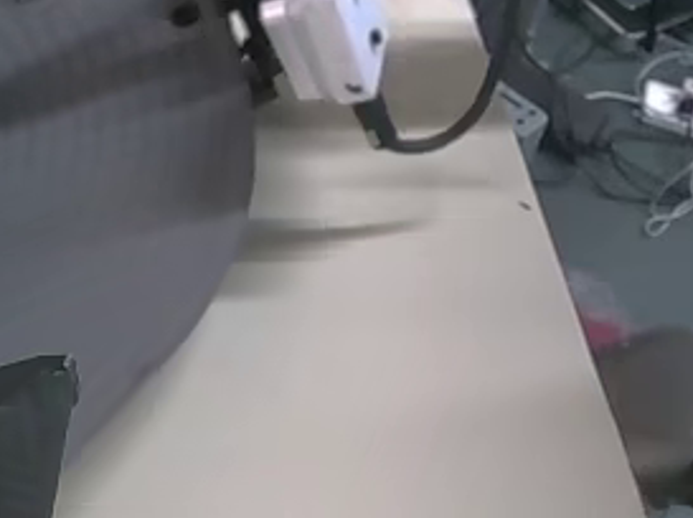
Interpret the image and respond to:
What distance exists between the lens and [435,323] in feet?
1.164

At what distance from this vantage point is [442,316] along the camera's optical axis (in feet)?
1.172

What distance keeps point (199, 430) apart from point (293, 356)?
43 millimetres

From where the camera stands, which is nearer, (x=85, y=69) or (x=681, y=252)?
(x=85, y=69)

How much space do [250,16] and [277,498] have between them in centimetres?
16.0

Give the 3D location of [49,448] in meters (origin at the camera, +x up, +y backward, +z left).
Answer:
(-0.017, -0.091, 0.027)

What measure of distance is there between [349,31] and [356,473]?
0.451ft

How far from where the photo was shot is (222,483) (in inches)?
11.61

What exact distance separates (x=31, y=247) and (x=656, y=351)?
14.61 inches

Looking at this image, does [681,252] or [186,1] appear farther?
[681,252]

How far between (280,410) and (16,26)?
7.22 inches

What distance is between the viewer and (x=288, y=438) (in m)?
0.311

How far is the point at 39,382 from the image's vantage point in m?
0.088

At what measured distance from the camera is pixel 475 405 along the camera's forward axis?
1.103 feet

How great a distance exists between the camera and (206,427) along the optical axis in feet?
1.002

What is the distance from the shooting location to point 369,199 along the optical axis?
386mm

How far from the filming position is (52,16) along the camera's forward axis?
1.260ft

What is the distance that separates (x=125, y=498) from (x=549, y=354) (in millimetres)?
159

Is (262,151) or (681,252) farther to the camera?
(681,252)

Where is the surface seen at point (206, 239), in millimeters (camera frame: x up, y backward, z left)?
(6, -330, 46)

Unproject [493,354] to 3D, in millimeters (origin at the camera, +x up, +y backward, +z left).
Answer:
(-34, -352, -51)
